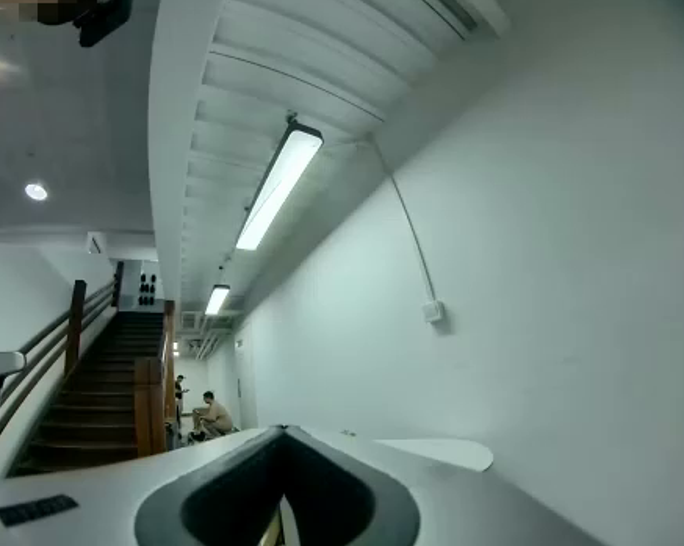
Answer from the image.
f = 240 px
depth of the point at (140, 454) = 0.74m
depth to the point at (379, 382) = 1.35m
the point at (249, 273) vs the point at (342, 346) depth delta = 1.54m
